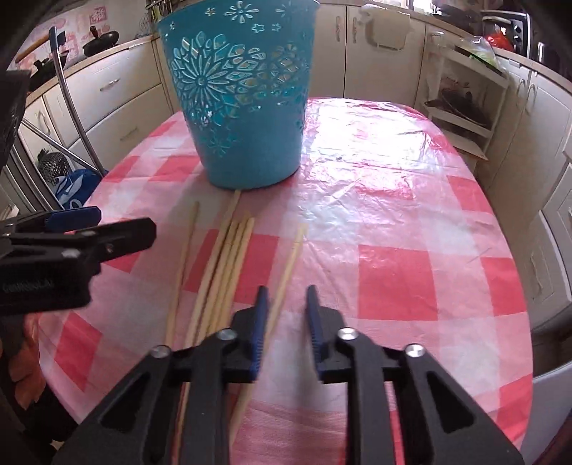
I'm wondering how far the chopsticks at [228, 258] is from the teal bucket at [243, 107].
4.2 in.
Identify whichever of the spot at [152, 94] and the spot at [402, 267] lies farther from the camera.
The spot at [152, 94].
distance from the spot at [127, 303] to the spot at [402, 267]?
7.9 in.
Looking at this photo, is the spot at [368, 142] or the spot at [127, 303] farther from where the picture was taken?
The spot at [368, 142].
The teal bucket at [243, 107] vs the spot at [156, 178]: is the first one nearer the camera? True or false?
True.
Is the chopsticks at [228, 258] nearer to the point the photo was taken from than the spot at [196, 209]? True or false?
True.
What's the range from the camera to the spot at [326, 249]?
6.0 in.
